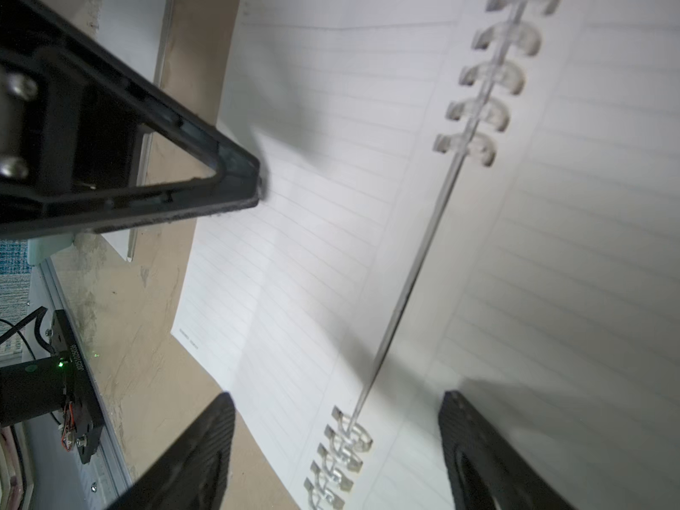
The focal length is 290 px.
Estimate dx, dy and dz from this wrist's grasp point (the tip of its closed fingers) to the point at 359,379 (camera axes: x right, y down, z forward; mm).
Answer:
(8, -2, 24)

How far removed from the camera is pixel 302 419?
140 mm

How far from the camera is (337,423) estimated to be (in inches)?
4.98

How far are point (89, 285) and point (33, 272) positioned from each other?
0.316 m

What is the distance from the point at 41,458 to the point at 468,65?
2.455ft

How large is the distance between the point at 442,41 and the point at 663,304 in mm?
93

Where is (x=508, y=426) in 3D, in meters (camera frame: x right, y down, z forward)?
(0.054, 0.051, 0.092)

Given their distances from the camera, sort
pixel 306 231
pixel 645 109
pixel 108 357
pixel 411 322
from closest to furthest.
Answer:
pixel 645 109, pixel 411 322, pixel 306 231, pixel 108 357

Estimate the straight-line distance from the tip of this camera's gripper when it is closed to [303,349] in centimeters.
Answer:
4.6

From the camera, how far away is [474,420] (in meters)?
0.080

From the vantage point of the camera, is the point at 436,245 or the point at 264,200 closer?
the point at 436,245

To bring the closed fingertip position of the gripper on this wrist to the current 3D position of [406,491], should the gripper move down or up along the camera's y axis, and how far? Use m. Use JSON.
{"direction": "down", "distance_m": 0.035}

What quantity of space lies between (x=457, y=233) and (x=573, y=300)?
0.036 meters

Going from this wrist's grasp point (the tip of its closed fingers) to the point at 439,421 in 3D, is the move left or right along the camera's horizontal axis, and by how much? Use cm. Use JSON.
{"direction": "right", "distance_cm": 3.6}

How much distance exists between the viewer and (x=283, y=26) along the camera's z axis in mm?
136

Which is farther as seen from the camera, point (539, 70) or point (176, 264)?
point (176, 264)

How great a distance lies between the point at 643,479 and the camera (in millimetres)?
75

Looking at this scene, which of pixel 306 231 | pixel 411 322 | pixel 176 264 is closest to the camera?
pixel 411 322

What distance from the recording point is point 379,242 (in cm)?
11.3

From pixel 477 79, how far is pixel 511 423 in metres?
0.101

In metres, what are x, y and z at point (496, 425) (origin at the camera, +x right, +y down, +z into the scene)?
(0.051, 0.051, 0.094)

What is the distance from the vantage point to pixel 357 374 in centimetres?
12.0

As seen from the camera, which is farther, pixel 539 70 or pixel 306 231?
pixel 306 231

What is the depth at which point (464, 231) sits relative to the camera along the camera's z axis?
9.6 centimetres

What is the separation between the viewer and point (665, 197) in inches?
2.74

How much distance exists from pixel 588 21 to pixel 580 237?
0.053 m

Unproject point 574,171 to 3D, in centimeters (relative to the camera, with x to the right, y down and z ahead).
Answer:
(6.4, -2.1, 7.9)
